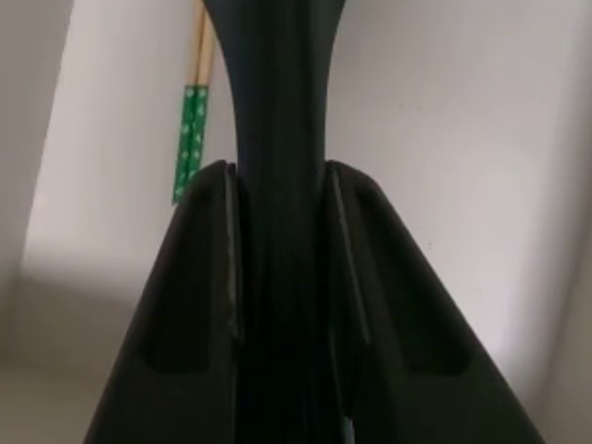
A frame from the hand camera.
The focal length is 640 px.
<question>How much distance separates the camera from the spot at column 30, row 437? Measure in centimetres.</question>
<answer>about 31.1 cm</answer>
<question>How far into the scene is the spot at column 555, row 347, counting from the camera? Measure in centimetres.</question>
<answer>about 38.0 cm</answer>
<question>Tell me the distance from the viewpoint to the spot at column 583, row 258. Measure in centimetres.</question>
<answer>about 37.8 cm</answer>
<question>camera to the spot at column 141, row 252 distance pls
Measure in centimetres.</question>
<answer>about 40.1 cm</answer>
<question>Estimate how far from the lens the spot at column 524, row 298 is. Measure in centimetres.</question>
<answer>about 38.2 cm</answer>
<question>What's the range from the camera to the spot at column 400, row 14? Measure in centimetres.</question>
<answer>about 38.2 cm</answer>
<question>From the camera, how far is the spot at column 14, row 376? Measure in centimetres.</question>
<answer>about 37.6 cm</answer>
